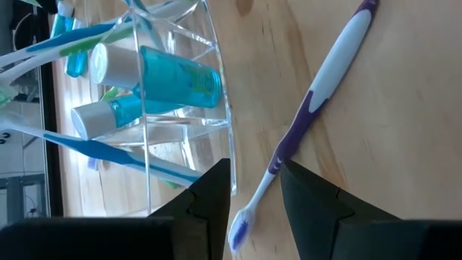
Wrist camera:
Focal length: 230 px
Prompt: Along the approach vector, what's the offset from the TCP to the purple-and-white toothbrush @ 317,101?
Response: 4 centimeters.

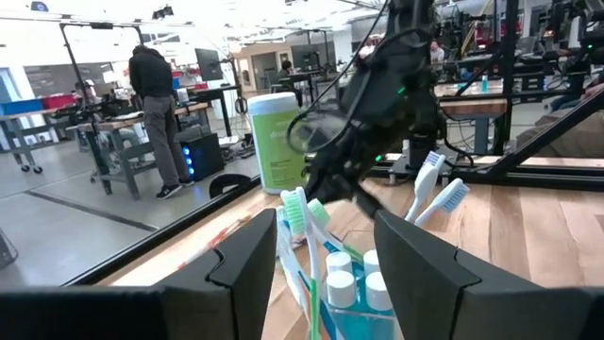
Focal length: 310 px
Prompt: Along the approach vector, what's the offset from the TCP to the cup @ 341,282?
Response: 11 centimeters.

